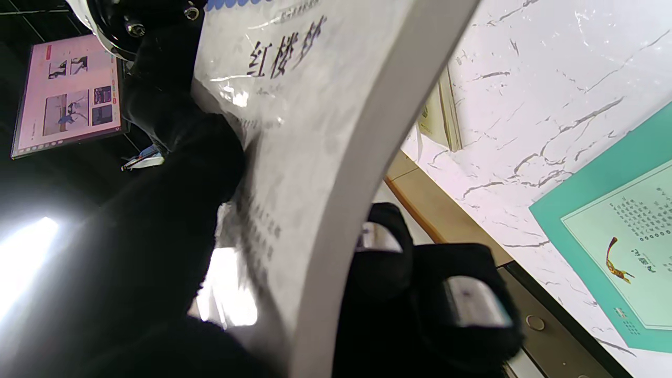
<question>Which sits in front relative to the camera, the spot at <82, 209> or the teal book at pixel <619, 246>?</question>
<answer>The teal book at pixel <619, 246>.</answer>
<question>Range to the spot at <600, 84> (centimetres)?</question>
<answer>18.2 centimetres.</answer>
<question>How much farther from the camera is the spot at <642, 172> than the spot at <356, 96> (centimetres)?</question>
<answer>11.9 centimetres.</answer>
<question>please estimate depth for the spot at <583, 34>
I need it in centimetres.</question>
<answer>17.9 centimetres.</answer>
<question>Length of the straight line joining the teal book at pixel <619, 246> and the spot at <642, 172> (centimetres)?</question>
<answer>6.9 centimetres.</answer>
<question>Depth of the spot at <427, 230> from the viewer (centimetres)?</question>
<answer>68.7 centimetres.</answer>
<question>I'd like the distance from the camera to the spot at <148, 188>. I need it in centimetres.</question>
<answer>6.7 centimetres.</answer>
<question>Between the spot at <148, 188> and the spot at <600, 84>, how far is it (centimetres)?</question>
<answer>25.9 centimetres.</answer>
